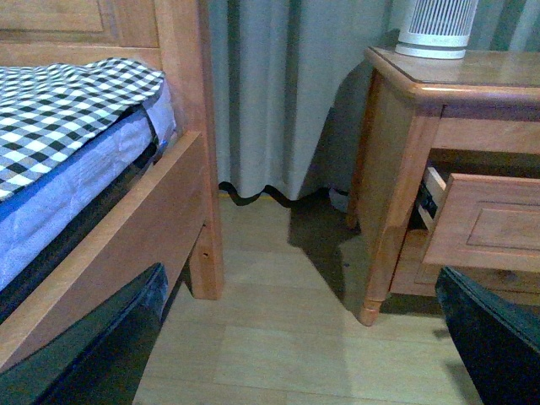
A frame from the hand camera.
Q1. Lateral shift needed to align the end effector with the nightstand located at (396,169) (cm)?
A1. 18.1 centimetres right

Q2. How should I move, left or right, to get my gripper in line with the checked cover located at (68,110)?
A2. left

Q3. Where along the depth axis is the nightstand located at (396,169), counting from the camera (cm)?
A3. 50.0 centimetres

Q4. What is the remaining forward travel for the fingers to reach the checked cover located at (68,110) (cm)?
A4. 24.6 centimetres

